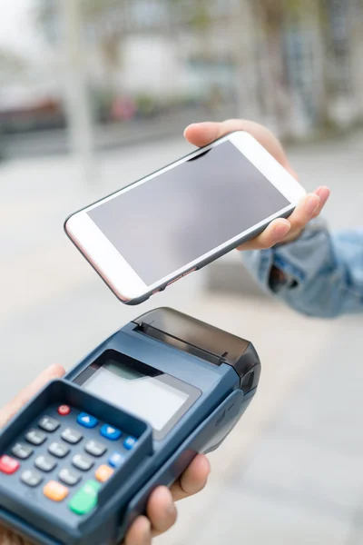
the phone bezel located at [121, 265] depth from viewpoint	0.646 metres
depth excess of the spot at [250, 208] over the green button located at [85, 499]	0.135 metres
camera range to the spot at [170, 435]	0.576 metres
